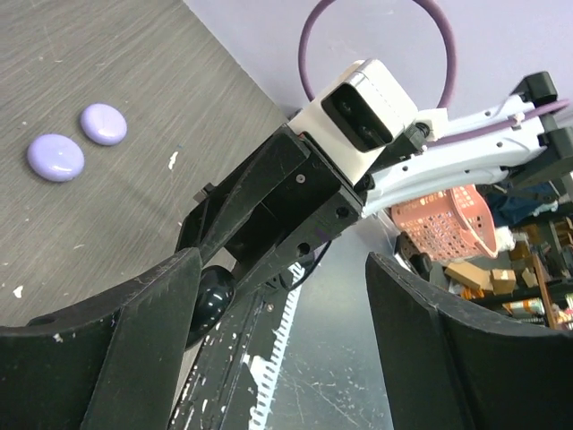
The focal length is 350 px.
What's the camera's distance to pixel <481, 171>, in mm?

401

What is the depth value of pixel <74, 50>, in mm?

419

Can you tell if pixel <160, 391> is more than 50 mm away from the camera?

Yes

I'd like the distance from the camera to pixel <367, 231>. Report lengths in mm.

803

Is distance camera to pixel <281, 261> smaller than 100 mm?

No

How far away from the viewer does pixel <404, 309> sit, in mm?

101

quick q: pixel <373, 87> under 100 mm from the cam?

No

